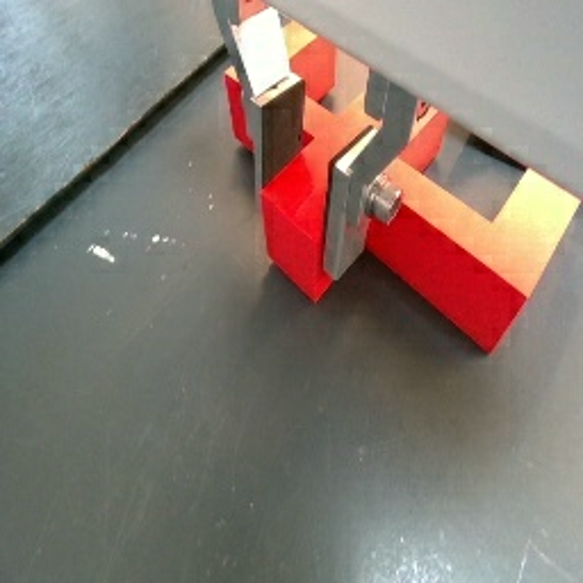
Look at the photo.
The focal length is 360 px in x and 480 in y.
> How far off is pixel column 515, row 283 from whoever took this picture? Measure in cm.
12.5
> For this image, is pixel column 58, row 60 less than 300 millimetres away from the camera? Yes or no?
Yes.
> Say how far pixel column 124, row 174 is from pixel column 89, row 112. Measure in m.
0.031
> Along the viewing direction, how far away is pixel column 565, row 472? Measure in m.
0.120
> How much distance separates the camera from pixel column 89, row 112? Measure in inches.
7.9
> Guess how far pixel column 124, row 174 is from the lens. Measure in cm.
20.6
